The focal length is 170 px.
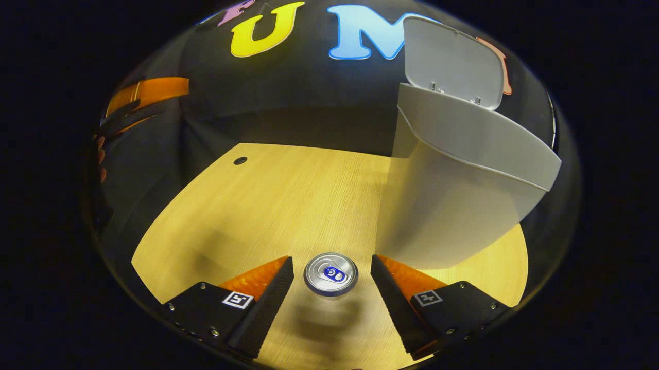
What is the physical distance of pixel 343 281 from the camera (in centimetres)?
14.7

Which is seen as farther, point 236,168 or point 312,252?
point 236,168

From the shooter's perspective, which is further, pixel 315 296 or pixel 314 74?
pixel 314 74

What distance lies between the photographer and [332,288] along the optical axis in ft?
0.465

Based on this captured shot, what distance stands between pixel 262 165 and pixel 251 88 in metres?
0.316

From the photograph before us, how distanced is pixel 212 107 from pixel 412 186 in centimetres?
70.9

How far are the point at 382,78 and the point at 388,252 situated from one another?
455 millimetres

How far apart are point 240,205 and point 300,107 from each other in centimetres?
36.9

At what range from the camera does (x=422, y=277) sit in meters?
0.094

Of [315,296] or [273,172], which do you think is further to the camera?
[273,172]

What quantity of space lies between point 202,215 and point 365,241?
0.425 m

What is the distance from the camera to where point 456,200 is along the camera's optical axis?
11.5 centimetres

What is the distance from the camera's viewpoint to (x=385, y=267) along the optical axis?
12.1 cm

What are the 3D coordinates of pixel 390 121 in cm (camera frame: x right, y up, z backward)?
(17.4, 22.9, -42.0)

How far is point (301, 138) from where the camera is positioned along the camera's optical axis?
0.542 metres

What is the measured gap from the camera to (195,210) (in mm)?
358

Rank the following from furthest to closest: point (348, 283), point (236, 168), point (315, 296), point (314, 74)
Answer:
1. point (236, 168)
2. point (314, 74)
3. point (315, 296)
4. point (348, 283)

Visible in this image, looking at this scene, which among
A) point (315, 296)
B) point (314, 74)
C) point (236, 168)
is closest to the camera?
point (315, 296)

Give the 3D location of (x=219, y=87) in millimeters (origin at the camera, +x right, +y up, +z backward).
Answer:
(-413, 434, -381)

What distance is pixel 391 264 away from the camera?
0.408 feet

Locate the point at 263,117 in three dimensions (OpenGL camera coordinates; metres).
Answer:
(-0.236, 0.290, -0.493)

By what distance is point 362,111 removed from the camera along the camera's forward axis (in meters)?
0.420

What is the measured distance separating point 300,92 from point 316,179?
302 millimetres
